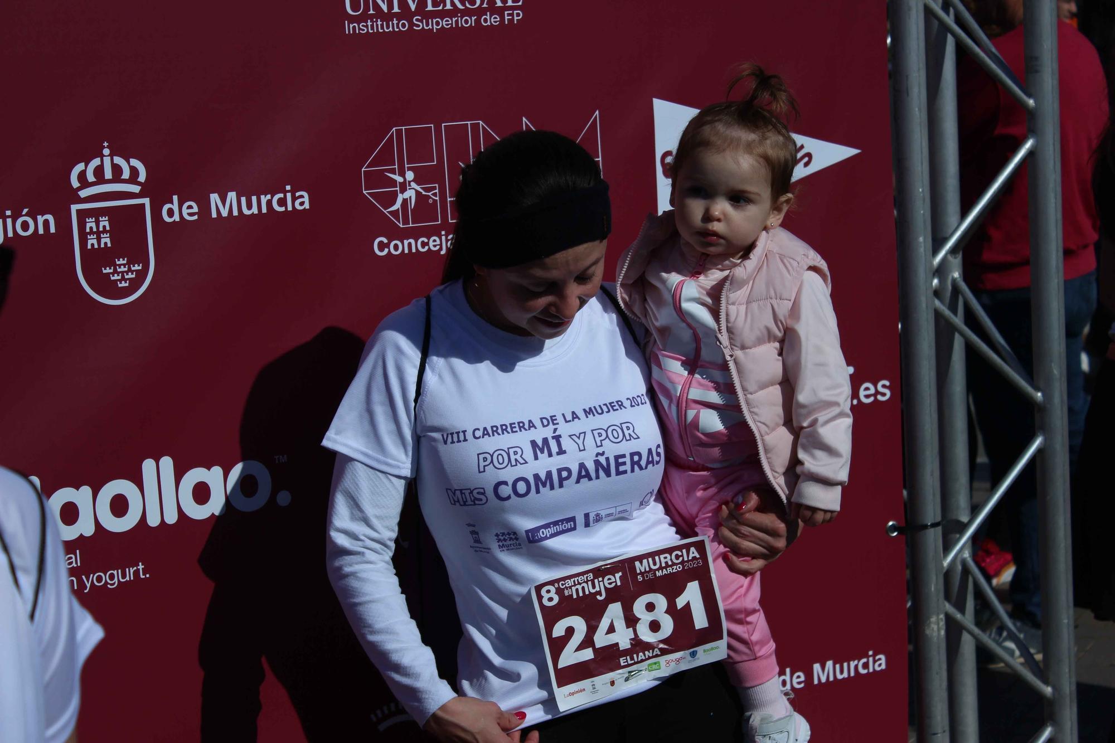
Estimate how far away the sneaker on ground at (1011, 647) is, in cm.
412.1
